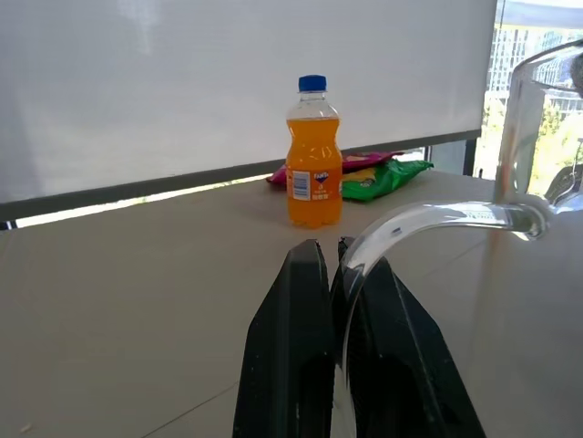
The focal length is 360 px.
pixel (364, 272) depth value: 7.4 cm
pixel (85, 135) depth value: 58.5 cm
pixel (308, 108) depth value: 38.3 cm
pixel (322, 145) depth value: 38.7 cm
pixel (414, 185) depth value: 57.6 cm
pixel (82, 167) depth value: 59.1 cm
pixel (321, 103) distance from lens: 38.7 cm
